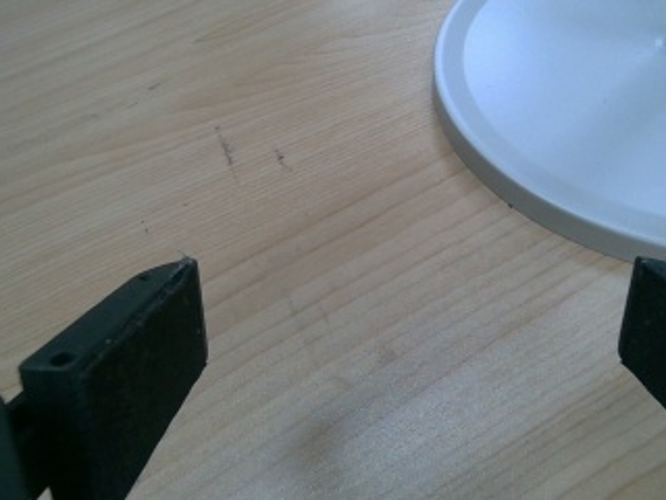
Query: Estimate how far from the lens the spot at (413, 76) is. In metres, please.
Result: Roughly 0.215 meters from the viewpoint.
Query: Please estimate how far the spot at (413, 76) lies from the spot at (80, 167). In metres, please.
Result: Best guess: 0.166 meters.
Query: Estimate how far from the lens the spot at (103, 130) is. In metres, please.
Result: Depth: 0.237 meters.
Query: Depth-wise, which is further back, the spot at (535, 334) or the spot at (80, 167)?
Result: The spot at (80, 167), I'd say.
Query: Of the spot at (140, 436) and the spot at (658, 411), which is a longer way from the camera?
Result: Looks like the spot at (658, 411).
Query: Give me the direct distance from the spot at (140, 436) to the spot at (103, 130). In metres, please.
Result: Around 0.205 meters.
